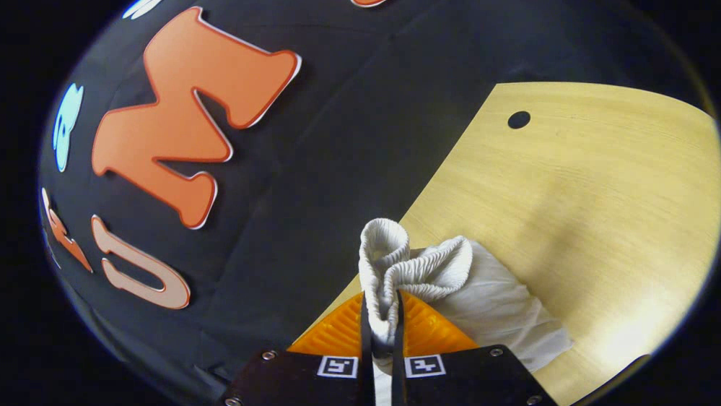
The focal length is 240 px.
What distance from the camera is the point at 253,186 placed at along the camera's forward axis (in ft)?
1.19

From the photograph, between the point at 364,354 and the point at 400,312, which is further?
the point at 400,312

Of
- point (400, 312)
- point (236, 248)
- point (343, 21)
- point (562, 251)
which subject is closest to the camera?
point (400, 312)

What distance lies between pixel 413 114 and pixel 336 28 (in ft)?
0.79

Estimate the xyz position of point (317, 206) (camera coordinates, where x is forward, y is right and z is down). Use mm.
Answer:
(421, -80, 9)

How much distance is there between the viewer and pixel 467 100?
44.5 centimetres

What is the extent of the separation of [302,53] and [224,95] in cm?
14.2

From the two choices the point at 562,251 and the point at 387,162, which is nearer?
the point at 562,251

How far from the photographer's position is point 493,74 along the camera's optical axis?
0.39m

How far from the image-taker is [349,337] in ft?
0.26

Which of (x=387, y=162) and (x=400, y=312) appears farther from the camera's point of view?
(x=387, y=162)

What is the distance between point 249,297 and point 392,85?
58.7 centimetres

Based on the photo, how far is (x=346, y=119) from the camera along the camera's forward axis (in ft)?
1.22

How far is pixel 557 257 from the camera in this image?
14.4 cm

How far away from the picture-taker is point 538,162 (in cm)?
21.0

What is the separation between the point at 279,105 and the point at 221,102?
0.311 ft

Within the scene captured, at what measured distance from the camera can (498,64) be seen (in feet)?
1.20

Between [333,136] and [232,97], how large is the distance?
0.617 ft

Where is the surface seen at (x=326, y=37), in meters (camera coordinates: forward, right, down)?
(0.282, -0.063, -0.304)

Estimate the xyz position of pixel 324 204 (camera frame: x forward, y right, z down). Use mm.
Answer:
(424, -67, 3)

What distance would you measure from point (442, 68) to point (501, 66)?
0.15 meters

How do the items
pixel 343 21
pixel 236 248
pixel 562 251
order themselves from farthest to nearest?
1. pixel 236 248
2. pixel 343 21
3. pixel 562 251

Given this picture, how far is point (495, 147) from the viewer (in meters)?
0.28
